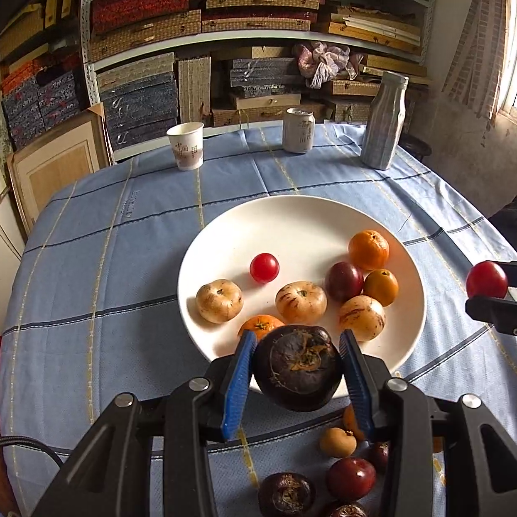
Prompt: If you stuck a marker halfway between the paper cup near 186,137 and the dark fruit near 297,368, which side of the marker would the paper cup near 186,137 be on, right or left?
Response: left

Prompt: From the camera, which is not to the left of the other, the dark fruit near 297,368 or the bottle near 387,109?
Response: the bottle

Prompt: Rejecting the object shown higher in the frame, which of the paper cup near 186,137 or the dark fruit near 297,368 would be chosen?
Response: the dark fruit

Prompt: Is the x-value of the bottle near 387,109 larger than that of the paper cup near 186,137 in the image?
Response: yes

Prompt: In a Cartesian frame with y pointing up over the image, would subtracting the y of the dark fruit near 297,368 from the y of the bottle near 387,109 give a positive or negative number?
Response: positive

Prompt: If a depth map placed the paper cup near 186,137 at the distance where the dark fruit near 297,368 really is, would the mapped distance for the paper cup near 186,137 be too low or too high?
Response: too low

